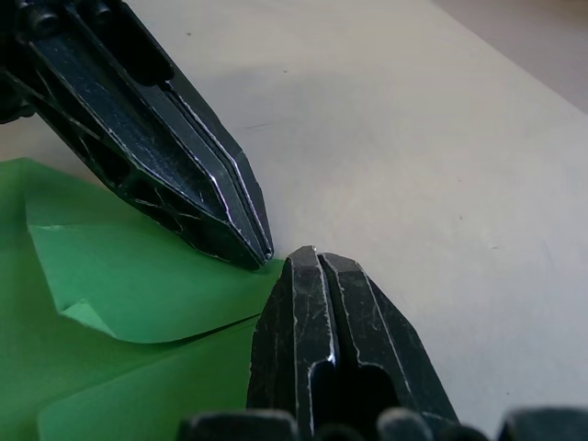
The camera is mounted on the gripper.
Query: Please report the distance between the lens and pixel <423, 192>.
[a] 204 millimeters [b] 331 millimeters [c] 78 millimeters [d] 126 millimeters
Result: d
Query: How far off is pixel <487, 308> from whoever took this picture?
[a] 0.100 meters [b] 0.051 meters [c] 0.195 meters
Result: a
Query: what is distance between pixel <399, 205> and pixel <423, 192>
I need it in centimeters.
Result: 1.2 centimeters
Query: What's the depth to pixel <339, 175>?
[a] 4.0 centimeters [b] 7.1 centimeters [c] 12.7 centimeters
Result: c
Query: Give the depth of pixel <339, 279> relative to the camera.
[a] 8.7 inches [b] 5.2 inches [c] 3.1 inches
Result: c
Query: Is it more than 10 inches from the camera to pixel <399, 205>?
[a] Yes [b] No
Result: b
